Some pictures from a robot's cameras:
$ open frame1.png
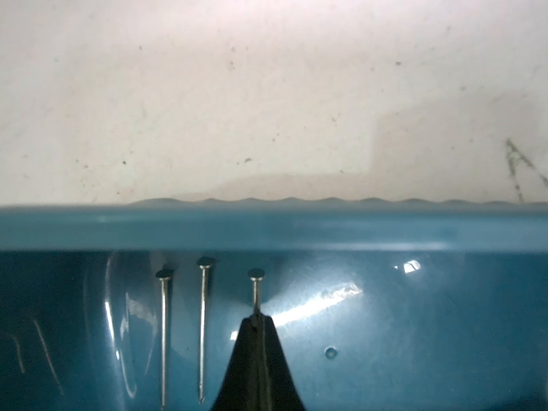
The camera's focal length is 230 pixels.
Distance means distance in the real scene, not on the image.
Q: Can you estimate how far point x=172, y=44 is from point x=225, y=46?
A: 0.020 m.
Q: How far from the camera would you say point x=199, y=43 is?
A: 0.085 m.
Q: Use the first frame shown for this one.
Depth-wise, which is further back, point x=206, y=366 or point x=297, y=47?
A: Point x=206, y=366.
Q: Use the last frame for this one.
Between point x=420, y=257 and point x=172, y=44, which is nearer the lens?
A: Point x=172, y=44.
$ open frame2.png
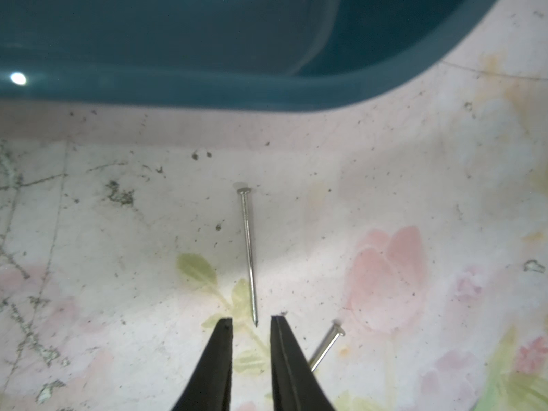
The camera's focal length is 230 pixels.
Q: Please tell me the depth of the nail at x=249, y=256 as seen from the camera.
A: 0.121 m.
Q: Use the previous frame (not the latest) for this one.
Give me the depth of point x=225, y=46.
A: 0.085 m.
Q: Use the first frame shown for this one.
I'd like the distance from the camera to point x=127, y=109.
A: 0.088 m.
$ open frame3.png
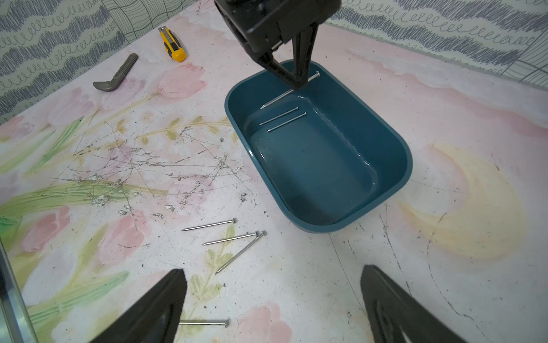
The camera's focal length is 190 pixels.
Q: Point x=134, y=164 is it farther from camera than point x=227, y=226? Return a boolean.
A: True
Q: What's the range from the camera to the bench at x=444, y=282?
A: 0.213 m.
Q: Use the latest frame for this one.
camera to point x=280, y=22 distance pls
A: 0.120 m.
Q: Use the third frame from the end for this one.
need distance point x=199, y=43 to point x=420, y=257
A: 0.122 m.
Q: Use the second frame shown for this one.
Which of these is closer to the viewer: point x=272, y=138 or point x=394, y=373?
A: Point x=272, y=138.
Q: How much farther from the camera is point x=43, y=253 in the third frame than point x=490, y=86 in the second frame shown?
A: 0.143 m.
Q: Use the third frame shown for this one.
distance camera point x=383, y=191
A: 0.246 m.
